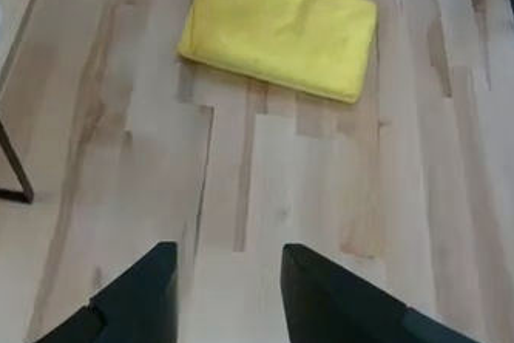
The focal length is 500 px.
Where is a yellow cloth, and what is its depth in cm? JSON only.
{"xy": [283, 31], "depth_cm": 63.6}
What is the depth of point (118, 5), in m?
0.635
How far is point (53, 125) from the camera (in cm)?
53.6
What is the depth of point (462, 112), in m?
0.579
